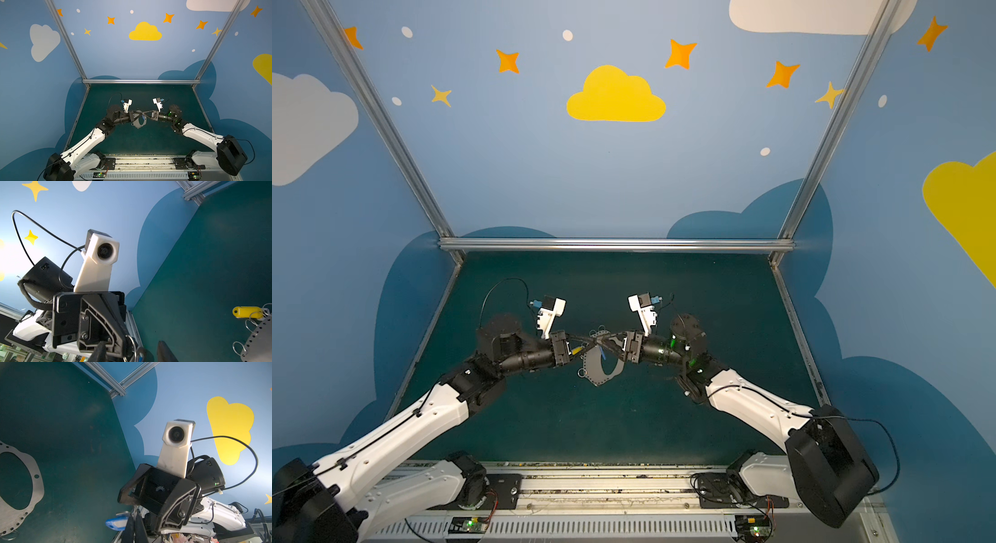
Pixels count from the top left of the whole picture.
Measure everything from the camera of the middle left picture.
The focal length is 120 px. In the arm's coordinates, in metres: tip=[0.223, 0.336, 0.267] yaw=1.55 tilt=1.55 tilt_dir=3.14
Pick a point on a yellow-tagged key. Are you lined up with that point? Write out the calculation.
Yellow-tagged key: pixel (246, 312)
Spot straight below the gripper: (137, 351)
Offset right in the picture: about 0.080 m
Offset up in the picture: about 0.123 m
Picture right, in the arm's axes = (cos(yaw), sin(yaw)) = (cos(1.55), sin(1.55)) = (0.021, 1.000)
Picture up, in the arm's axes = (-sin(yaw), cos(yaw)) = (-1.000, 0.021)
Move = offset right * picture right + offset up * picture up = 0.080 * (0.021, 1.000) + 0.123 * (-1.000, 0.021) = (-0.121, 0.083) m
Goal = tip + move = (0.223, 0.336) + (-0.121, 0.083) = (0.102, 0.419) m
Length of the move = sqrt((-0.121)^2 + 0.083^2) = 0.147 m
Lined up (within 0.02 m)? 0.147 >= 0.02, so no
